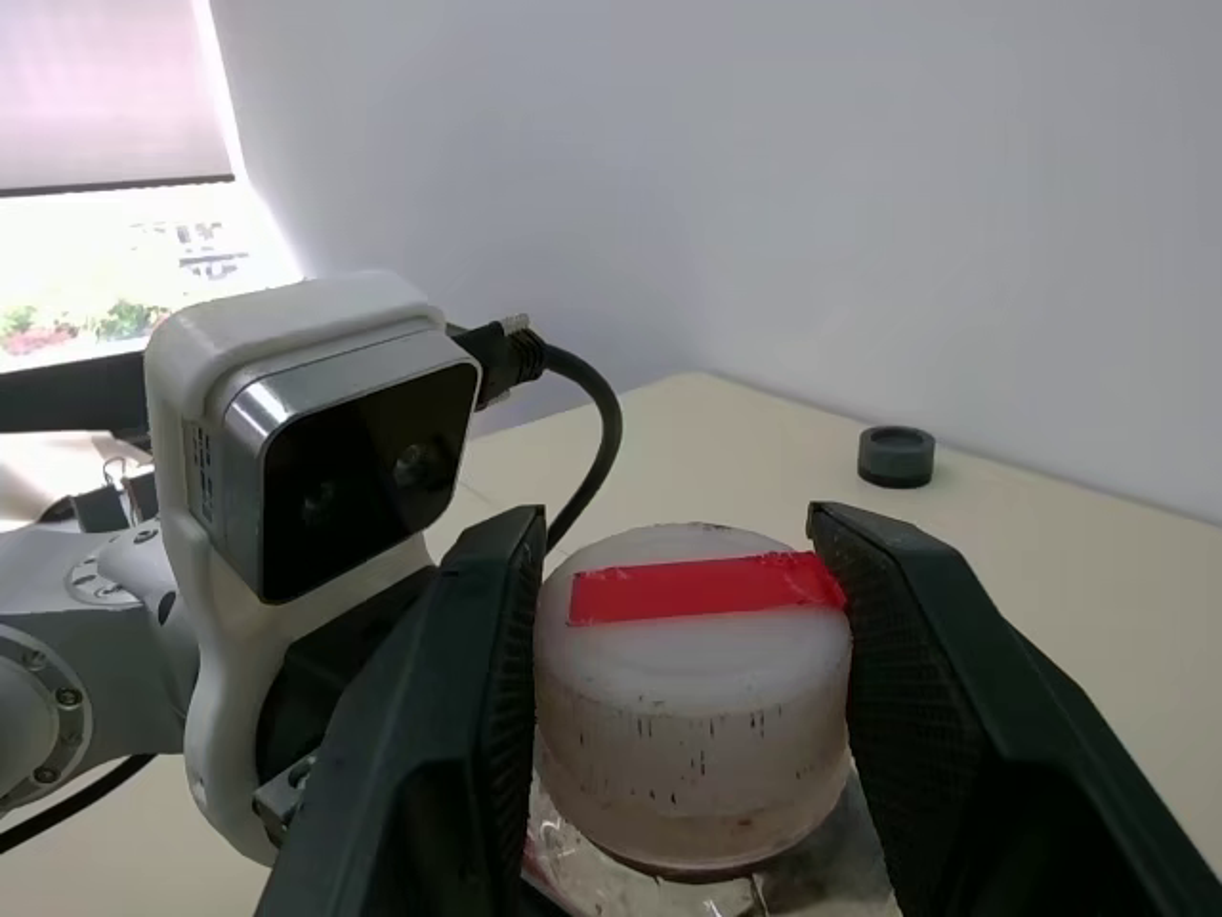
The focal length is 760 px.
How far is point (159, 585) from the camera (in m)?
0.180
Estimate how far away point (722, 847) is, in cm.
8.2
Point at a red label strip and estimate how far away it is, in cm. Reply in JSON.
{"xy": [766, 581], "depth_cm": 8.7}
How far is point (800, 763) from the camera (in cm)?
8.1
